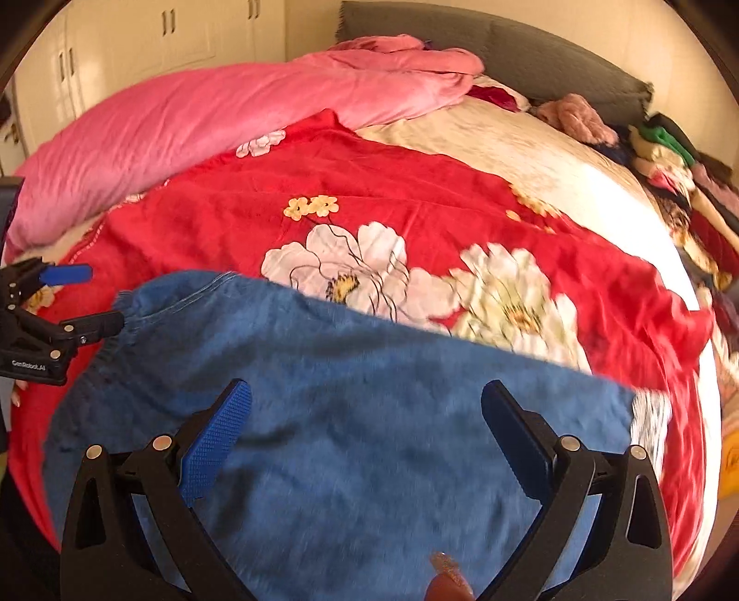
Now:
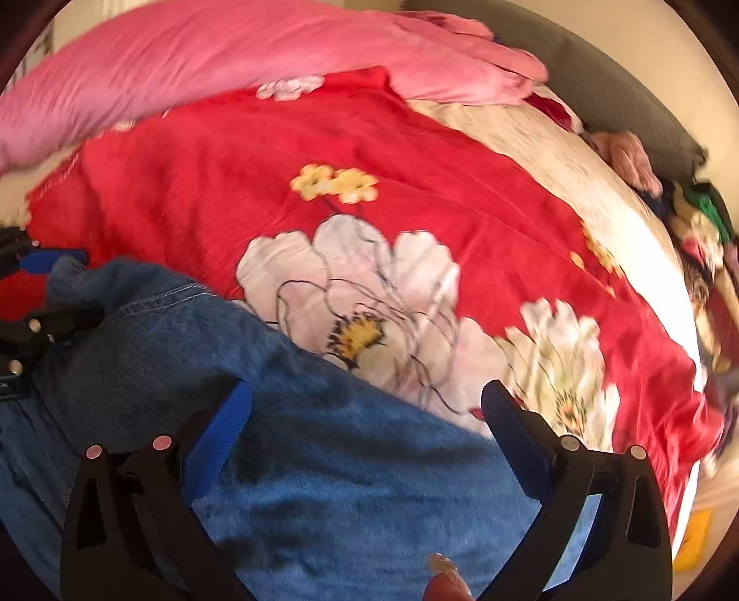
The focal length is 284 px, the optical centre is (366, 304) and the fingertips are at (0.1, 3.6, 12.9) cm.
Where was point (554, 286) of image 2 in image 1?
[482, 234]
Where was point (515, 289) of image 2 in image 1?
[451, 243]
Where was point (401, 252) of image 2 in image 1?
[362, 238]
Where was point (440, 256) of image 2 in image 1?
[389, 234]
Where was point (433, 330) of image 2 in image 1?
[392, 277]
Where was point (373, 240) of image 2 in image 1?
[343, 235]
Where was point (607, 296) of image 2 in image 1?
[535, 231]
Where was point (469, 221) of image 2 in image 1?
[406, 208]
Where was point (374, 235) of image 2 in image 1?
[343, 232]
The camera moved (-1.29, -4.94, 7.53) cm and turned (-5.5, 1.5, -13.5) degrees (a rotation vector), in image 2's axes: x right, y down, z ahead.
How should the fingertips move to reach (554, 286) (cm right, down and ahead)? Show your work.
Same point in image 1: (482, 234)
Lens distortion: too large to triangulate
Estimated depth ≈ 17.1 cm
Right of the camera ≈ 13.4 cm
Down from the camera ≈ -1.3 cm
From the fingertips = (right, down, depth) − fingertips = (13.4, -1.3, 17.1) − (0.1, 3.6, 12.9) = (13.3, -4.9, 4.2) cm
Between the fingers? no
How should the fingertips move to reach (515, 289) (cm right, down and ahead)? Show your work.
Same point in image 1: (451, 243)
Lens distortion: too large to triangulate
Estimated depth ≈ 16.3 cm
Right of the camera ≈ 9.5 cm
Down from the camera ≈ -0.9 cm
From the fingertips = (right, down, depth) − fingertips = (9.5, -0.9, 16.3) − (0.1, 3.6, 12.9) = (9.4, -4.5, 3.4) cm
Between the fingers? no
